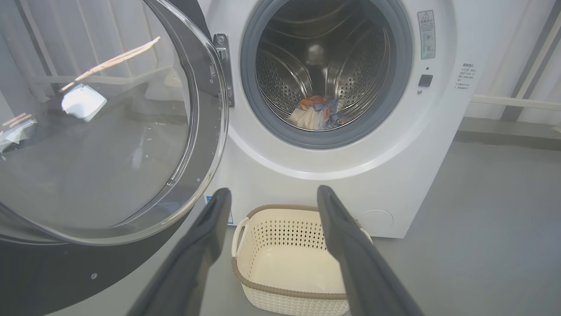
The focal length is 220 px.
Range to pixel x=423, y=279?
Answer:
56.0 cm or so.
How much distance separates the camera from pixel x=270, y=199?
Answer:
Pixel x=270, y=199 sits about 60.1 cm away.
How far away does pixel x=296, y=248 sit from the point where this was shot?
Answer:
Looks like 62.3 cm.
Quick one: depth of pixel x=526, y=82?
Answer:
Roughly 119.2 cm from the viewpoint.
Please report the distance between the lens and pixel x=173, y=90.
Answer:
34.4 cm, roughly.
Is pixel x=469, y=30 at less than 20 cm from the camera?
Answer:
No
